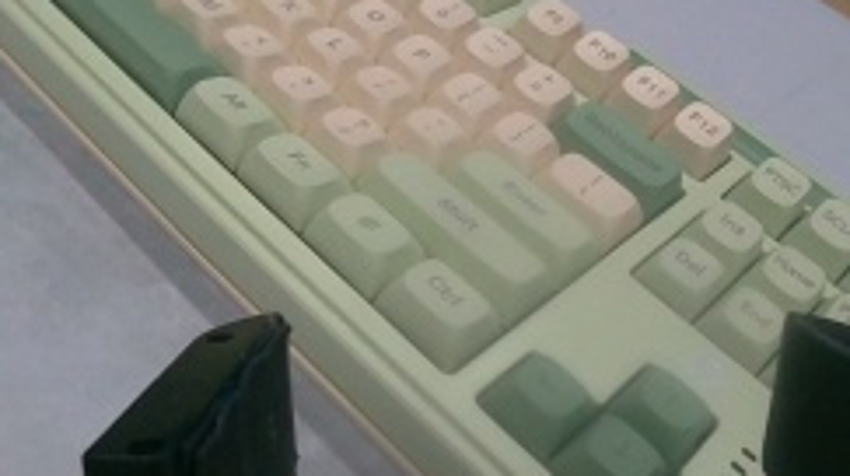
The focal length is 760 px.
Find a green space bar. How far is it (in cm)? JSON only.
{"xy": [159, 54], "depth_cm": 18.2}
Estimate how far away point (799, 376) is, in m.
0.09
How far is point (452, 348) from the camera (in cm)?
15.5
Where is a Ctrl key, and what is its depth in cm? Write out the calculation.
Pixel: (442, 316)
Endpoints: (403, 276), (478, 350)
Apparent size = √((478 - 403)² + (350 - 276)²) = 105 px
Actual size ≈ 2.2 cm
Distance from the camera = focal length × actual size / apparent size = 760 × 2.2 / 105 = 15.9 cm
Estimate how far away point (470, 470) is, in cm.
14.7
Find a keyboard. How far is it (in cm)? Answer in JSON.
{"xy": [536, 246], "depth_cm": 17.6}
